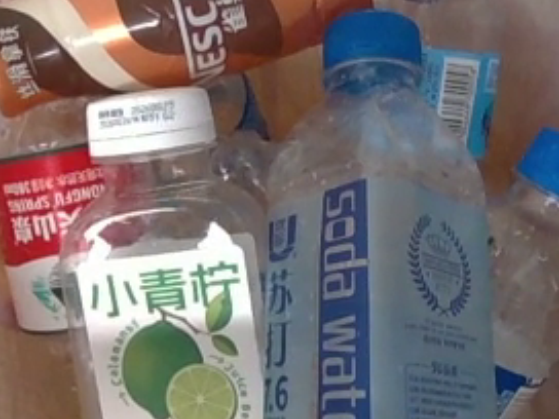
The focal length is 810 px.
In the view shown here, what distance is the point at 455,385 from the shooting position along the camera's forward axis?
21.6cm

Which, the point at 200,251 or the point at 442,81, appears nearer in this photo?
the point at 200,251

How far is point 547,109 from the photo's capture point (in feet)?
0.965

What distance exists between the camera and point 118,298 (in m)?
0.251

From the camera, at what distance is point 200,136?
9.90 inches

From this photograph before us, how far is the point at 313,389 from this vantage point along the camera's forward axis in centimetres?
21.3

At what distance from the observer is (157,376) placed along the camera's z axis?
25.4 cm

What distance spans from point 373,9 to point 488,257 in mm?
87

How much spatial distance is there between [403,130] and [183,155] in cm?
6.8

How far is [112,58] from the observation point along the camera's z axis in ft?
0.821

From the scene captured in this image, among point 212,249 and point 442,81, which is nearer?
point 212,249

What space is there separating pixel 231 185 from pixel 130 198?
0.032 meters

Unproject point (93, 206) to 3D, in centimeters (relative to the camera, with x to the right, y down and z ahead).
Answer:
(-6.1, -0.1, 26.4)

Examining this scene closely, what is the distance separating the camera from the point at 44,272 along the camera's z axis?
28.9cm

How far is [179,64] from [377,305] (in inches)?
3.97

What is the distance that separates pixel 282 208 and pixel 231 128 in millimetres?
40

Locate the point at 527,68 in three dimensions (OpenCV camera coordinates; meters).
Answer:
(0.091, -0.052, 0.300)

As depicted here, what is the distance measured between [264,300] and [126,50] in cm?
8.9

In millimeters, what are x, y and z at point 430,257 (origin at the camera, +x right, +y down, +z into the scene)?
(40, 13, 221)

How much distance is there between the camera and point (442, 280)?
22.3cm
